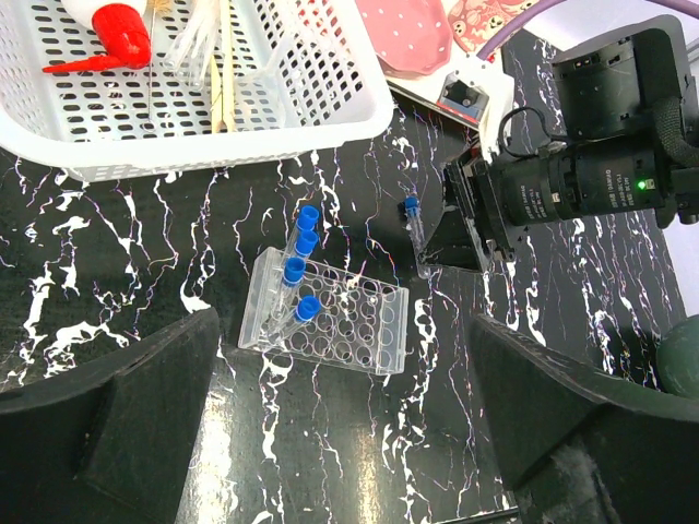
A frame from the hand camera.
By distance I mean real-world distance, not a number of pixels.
The straight-line distance between pixel (305, 504) and pixel (44, 30) is 41.1 cm.
The range from the camera to pixel (351, 73) is 35.2 cm.
Along the camera's viewing axis, pixel (305, 504) is 31.9 cm out.
For pixel (118, 103) versus pixel (580, 438), the deeper object is pixel (118, 103).
Given pixel (571, 157) and pixel (439, 115), the farther one from the lens is pixel (439, 115).
